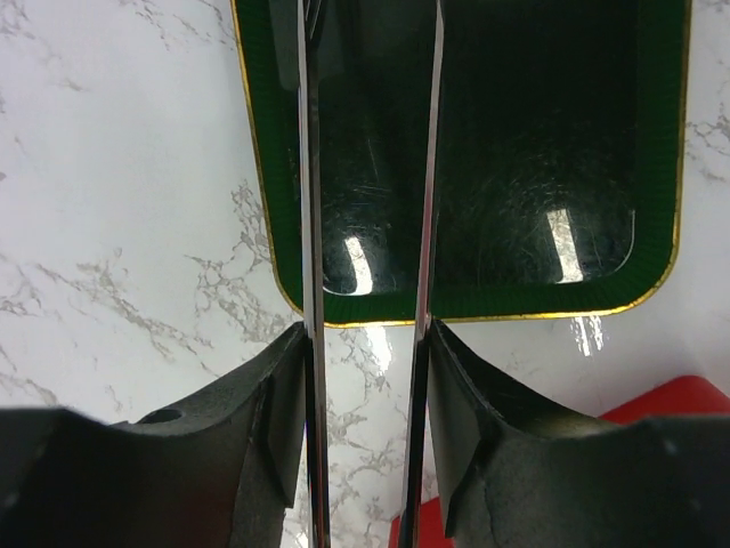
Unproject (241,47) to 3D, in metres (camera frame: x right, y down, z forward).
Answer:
(-0.058, -0.101, 0.196)

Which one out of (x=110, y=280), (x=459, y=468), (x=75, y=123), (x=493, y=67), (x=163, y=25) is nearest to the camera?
(x=459, y=468)

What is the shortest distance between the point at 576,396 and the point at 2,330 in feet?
1.157

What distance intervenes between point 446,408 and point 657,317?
0.541ft

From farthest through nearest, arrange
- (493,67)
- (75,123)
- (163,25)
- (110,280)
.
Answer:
(110,280) > (75,123) > (163,25) > (493,67)

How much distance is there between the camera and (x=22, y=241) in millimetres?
267

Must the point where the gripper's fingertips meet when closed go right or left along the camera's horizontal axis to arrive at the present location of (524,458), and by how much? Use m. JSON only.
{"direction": "right", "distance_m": 0.021}

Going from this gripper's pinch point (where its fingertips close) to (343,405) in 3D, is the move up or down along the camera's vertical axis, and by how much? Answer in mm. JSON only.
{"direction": "down", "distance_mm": 57}

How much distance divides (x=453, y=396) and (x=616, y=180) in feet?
0.502

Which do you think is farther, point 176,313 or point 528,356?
point 176,313

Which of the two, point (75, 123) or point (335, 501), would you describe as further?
point (335, 501)

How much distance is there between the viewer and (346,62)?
20.9 cm

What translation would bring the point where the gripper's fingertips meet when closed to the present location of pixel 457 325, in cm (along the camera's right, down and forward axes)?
(4.7, 0.8, 8.8)

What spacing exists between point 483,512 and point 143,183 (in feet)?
0.793

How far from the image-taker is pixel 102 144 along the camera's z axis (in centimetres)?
24.4

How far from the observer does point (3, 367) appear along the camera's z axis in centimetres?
29.3

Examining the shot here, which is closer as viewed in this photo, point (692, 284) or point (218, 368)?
point (692, 284)

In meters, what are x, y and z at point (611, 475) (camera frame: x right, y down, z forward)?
(0.023, 0.019, 0.042)

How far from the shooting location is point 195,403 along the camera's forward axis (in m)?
0.083

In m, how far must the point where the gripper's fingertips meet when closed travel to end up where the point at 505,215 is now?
0.104

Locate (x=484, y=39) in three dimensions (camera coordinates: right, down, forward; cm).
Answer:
(5.0, -10.5, 19.7)

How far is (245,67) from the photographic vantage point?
19.8 centimetres

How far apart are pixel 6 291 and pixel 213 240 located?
0.489 ft

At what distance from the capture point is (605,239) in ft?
0.684

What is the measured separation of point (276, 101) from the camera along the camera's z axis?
0.215 meters

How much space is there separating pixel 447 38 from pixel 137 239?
0.646ft

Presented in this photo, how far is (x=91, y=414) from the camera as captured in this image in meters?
0.292
